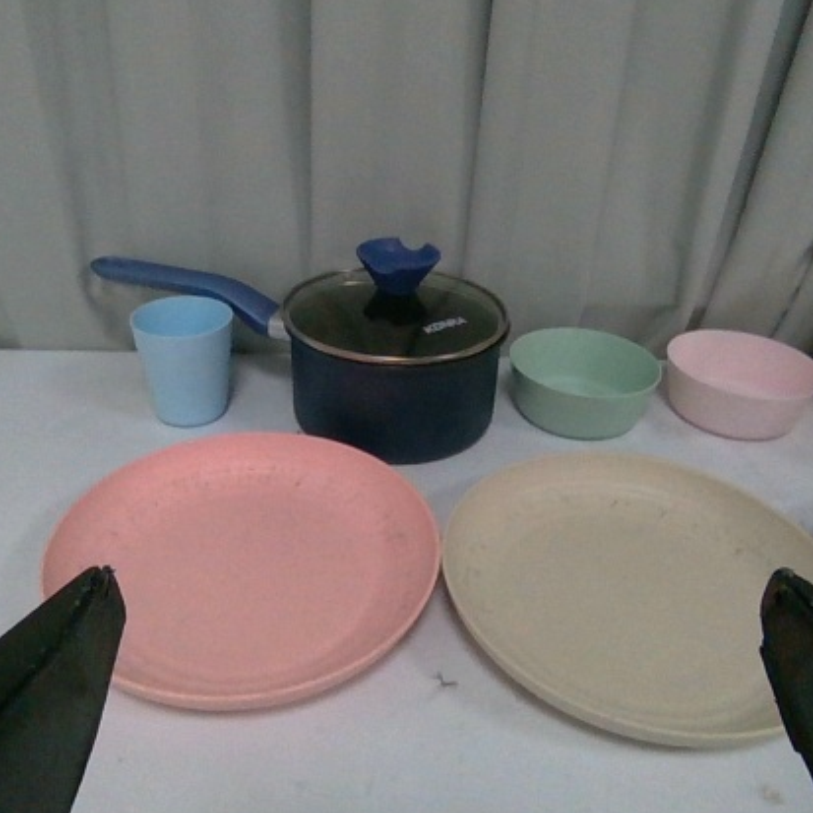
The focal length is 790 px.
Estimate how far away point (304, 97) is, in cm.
57.8
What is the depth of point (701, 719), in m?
0.376
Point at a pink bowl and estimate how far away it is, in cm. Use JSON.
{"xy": [758, 369], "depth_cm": 67.6}
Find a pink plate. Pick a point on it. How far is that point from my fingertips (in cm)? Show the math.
Where the fingertips would meet: at (422, 574), depth ≈ 10.2 cm
Pink plate: at (272, 560), depth ≈ 48.4 cm
Forward = object depth − fingertip depth = 48.4 − 10.2 = 38.2 cm
Right of the fingertips ≈ -5.9 cm
Down from the fingertips ≈ 7.2 cm
Distance = √(forward² + right² + down²) = √(38.2² + (-5.9)² + 7.2²) = 39.3 cm
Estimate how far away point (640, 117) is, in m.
0.598
